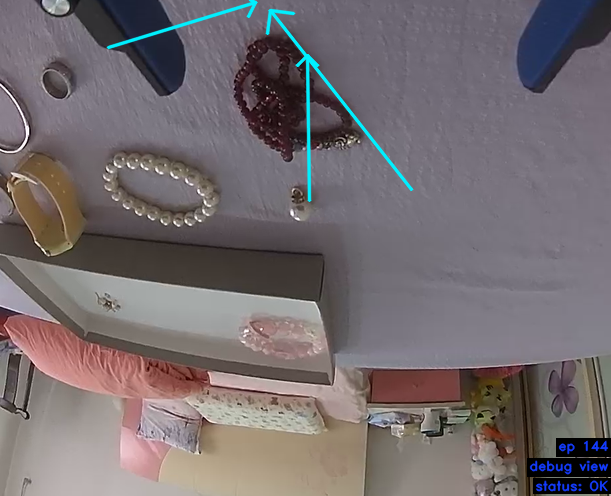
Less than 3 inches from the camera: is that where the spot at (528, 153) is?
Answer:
no
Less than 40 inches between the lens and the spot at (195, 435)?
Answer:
no
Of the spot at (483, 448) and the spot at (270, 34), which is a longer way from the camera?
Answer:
Probably the spot at (483, 448).
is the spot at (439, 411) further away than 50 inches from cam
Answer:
yes
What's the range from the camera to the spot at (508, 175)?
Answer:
It's roughly 7.5 inches from the lens.
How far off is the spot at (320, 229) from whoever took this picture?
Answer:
Around 9.9 inches.
